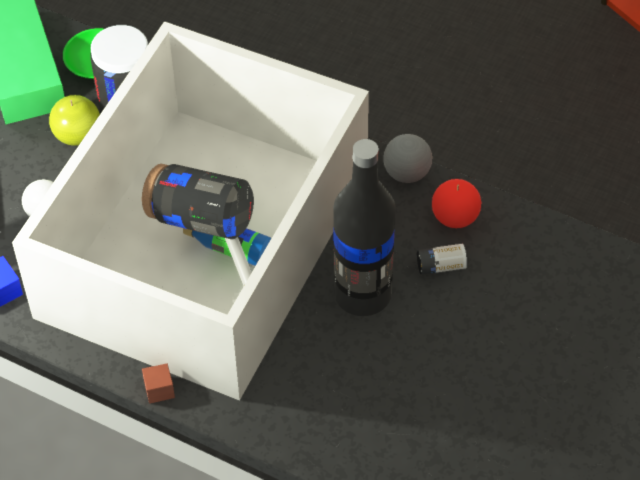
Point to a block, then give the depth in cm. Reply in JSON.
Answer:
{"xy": [158, 383], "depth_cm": 213.3}

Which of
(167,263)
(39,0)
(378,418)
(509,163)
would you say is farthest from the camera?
(39,0)

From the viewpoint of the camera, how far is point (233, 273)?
2265 millimetres

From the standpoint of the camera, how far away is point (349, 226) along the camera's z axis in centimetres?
207.8

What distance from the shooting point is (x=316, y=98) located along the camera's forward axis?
2.265m

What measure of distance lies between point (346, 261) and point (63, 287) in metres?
0.353

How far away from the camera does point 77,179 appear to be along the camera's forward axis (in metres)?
2.177

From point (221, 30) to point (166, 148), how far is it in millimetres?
989

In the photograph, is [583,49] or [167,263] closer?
[167,263]

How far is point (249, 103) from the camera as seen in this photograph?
7.673 ft

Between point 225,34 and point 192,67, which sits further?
point 225,34

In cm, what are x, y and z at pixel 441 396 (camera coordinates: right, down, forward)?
(15.3, 19.7, 215.7)

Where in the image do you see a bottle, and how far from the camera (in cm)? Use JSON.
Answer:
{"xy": [364, 237], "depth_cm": 208.5}

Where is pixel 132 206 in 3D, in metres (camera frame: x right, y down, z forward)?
(-0.255, -0.046, 2.331)

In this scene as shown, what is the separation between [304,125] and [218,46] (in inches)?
6.30

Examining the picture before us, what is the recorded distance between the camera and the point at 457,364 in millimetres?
2184

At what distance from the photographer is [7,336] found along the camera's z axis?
2.215 meters

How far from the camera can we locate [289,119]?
232.7cm

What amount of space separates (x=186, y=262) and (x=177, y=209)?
0.107 meters
